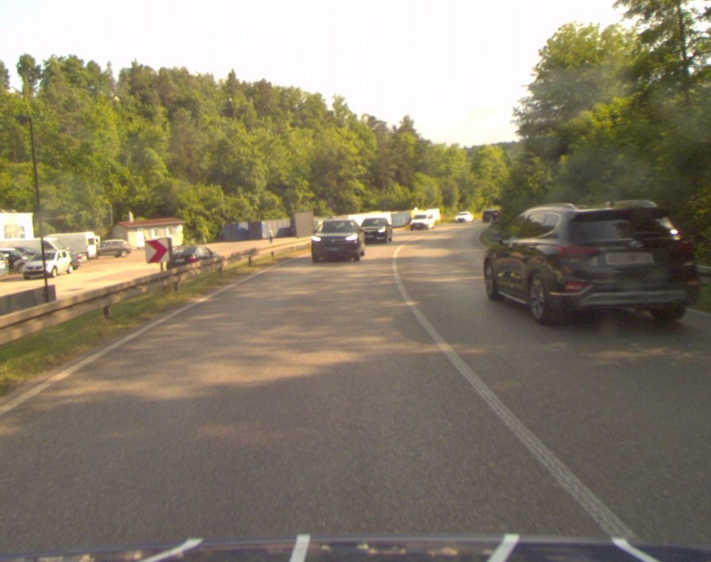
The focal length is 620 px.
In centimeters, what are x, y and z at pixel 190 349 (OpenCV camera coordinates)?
(-231, 92, 834)

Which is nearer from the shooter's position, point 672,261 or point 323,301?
point 672,261

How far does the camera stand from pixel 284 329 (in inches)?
385

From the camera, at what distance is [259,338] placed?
9.09 metres

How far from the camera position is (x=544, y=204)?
31147 mm

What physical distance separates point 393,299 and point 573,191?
15234 millimetres

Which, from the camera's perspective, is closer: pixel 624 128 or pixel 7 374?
pixel 7 374

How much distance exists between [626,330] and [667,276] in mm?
670

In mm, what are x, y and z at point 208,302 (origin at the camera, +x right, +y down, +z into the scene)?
(-3255, 446, 13115)

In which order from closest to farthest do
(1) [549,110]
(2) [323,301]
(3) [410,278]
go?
1. (2) [323,301]
2. (3) [410,278]
3. (1) [549,110]

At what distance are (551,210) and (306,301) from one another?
15.7 metres

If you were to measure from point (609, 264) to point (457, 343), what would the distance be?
7.85 feet

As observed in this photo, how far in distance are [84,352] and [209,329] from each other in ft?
7.26

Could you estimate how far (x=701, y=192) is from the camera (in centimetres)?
1592

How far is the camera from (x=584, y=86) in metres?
38.6

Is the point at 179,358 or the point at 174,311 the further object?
the point at 174,311

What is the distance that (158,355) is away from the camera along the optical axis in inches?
311

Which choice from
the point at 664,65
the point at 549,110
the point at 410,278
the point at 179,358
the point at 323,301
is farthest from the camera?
the point at 549,110

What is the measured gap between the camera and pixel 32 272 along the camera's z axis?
33228 millimetres

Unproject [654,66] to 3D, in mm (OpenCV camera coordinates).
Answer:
(10961, -8055, 23390)

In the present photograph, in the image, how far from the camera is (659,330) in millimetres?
6433

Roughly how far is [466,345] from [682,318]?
267cm

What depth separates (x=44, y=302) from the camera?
14.4 metres
